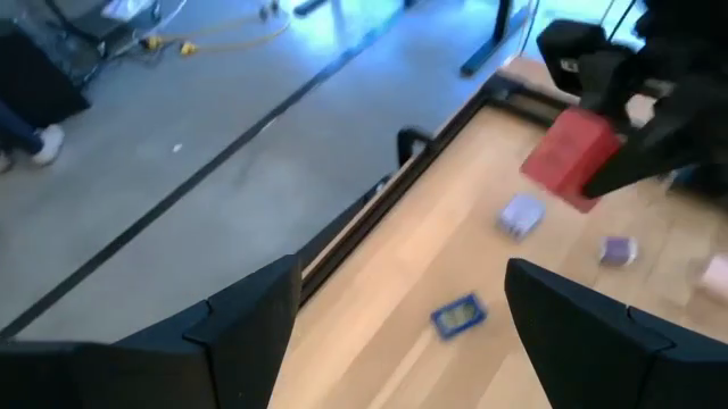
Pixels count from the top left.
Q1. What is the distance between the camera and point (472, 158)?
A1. 61.4 centimetres.

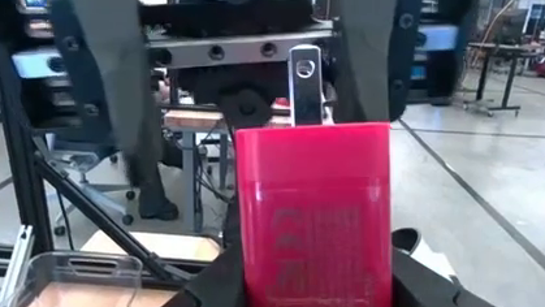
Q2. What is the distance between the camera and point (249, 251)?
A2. 7.6 centimetres.

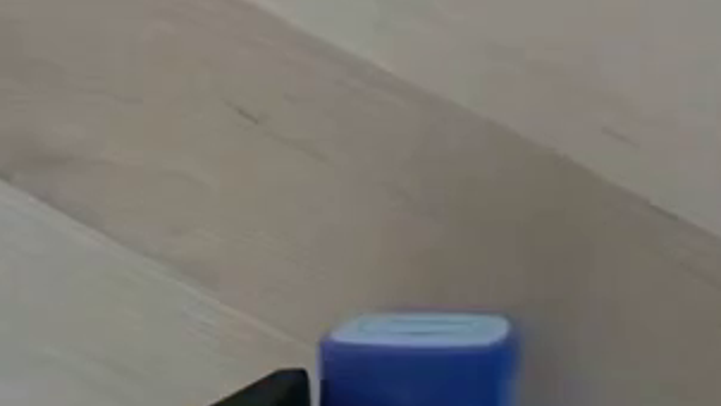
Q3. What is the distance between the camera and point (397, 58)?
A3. 13.2 centimetres.

